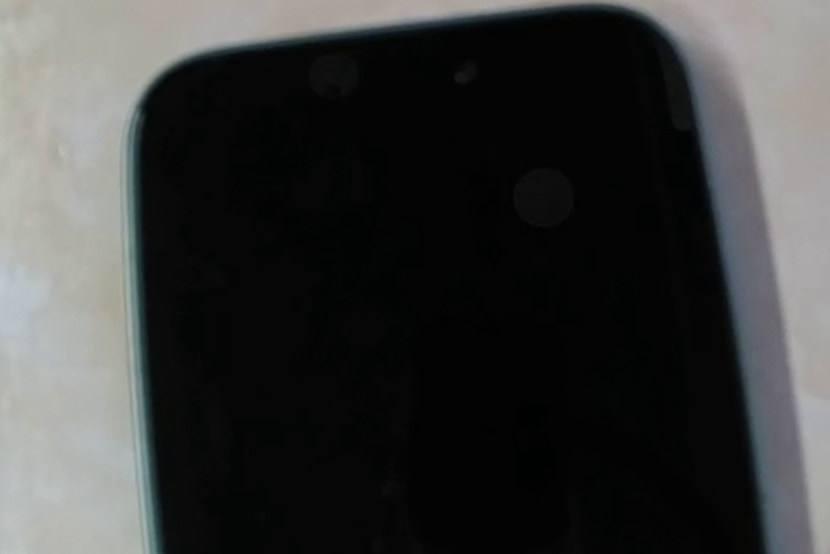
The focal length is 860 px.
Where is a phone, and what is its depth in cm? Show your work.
Pixel: (434, 358)
Edges: (132, 342), (723, 295)
Size in pixels = sqrt((723 - 132)**2 + (342 - 295)**2) = 593 px
True size ~ 7.1 cm
Depth = focal length * true size / size in pixels = 860 * 7.1 / 593 = 10.3 cm
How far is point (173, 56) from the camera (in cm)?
11.8
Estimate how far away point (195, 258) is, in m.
0.101
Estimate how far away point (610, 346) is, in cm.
9.8
